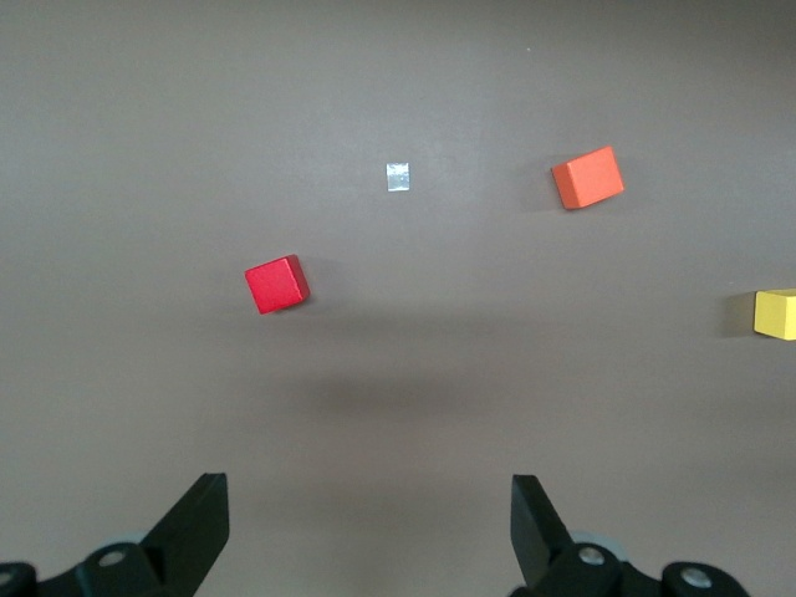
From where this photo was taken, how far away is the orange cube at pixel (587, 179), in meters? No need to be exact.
about 0.50 m
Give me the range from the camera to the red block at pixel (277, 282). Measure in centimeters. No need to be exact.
about 50 cm
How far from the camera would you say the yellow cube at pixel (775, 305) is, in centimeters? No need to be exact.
about 55 cm
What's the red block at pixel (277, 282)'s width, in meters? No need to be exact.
about 0.06 m
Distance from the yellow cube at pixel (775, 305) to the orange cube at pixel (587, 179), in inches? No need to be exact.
about 11 in
